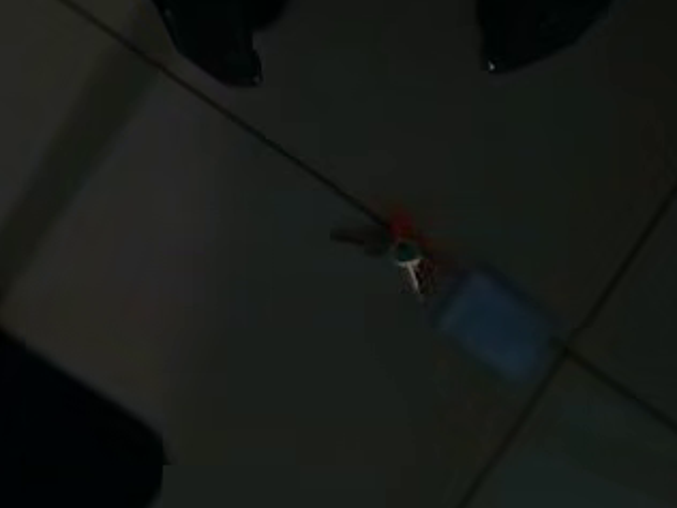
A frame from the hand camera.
What's the range from the camera to the point at <174, 487>?
A) 699 millimetres
B) 1364 millimetres
A) 699 millimetres
Quick check: how far is the point at <174, 487> from the point at <189, 159>?
A) 123 millimetres
B) 265 millimetres
B) 265 millimetres
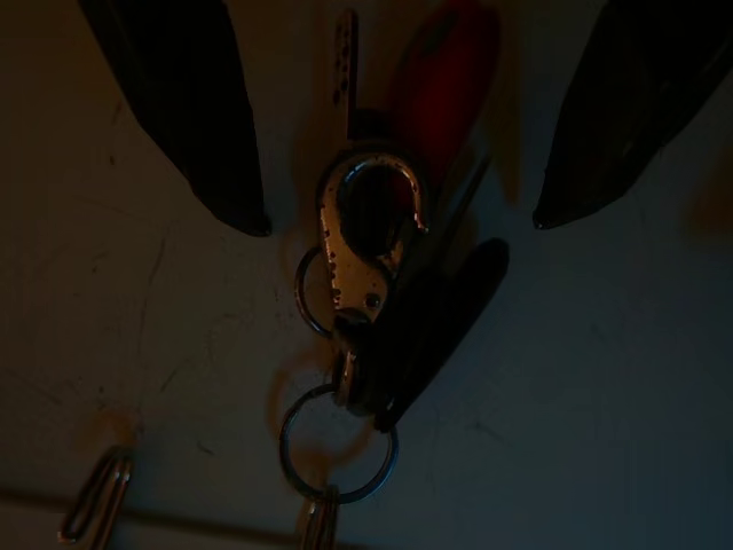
What's the range from the camera to the point at <418, 501>?
A) 242 millimetres
B) 119 millimetres
B) 119 millimetres
Quick check: how far is the point at <440, 136> from the point at <418, 501>?
A) 42 millimetres
B) 92 millimetres
B) 92 millimetres
